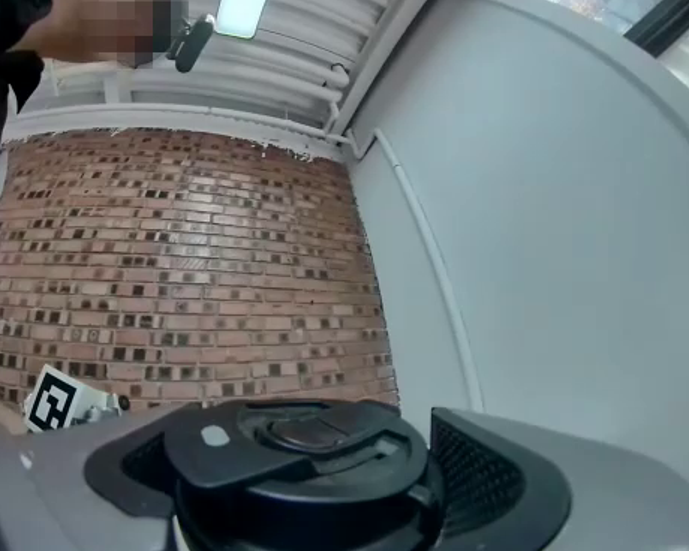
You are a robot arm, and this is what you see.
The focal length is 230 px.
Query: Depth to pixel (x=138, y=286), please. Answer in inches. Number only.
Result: 25
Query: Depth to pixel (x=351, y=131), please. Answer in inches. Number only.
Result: 61
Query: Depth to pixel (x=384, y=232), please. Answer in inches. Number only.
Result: 47
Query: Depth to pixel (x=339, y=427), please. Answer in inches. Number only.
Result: 3
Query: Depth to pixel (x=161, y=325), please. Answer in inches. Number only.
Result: 24
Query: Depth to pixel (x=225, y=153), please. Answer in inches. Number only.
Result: 44
